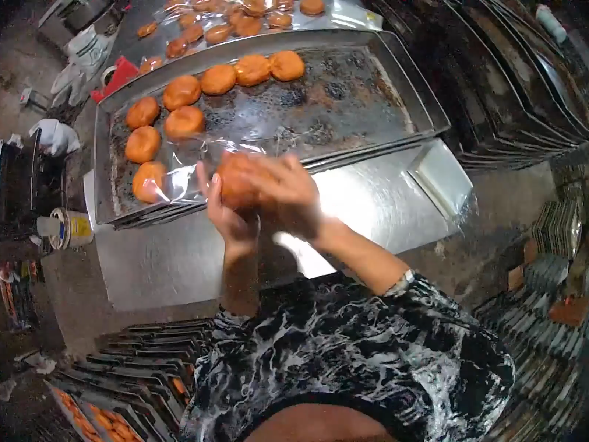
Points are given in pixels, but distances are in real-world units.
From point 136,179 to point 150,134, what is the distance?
0.103 meters

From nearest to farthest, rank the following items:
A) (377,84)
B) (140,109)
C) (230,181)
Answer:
(230,181)
(140,109)
(377,84)

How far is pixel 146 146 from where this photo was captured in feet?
1.291

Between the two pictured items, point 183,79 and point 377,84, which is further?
point 377,84

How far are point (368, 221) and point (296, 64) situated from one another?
17.55 inches

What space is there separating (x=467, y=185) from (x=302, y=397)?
692 mm

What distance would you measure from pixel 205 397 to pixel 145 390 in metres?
0.586

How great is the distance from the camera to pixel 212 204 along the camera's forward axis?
0.279m

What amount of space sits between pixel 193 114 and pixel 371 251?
44.8 centimetres

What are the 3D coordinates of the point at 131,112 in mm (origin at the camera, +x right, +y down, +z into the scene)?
(-395, -267, 399)

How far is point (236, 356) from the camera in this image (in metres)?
0.291

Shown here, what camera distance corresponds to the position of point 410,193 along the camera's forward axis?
1.884 ft

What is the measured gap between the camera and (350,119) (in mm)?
495

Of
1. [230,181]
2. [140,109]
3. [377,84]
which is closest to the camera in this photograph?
[230,181]

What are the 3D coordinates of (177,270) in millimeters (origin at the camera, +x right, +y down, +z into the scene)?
(-331, 138, 572)

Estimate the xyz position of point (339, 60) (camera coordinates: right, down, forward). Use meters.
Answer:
(0.126, -0.446, 0.504)

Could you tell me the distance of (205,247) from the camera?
0.580 m

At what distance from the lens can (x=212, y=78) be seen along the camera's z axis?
1.456 feet

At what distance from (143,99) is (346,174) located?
56.5cm

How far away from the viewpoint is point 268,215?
0.307 m

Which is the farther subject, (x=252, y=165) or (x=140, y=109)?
(x=140, y=109)

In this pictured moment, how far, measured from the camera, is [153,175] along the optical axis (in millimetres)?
402
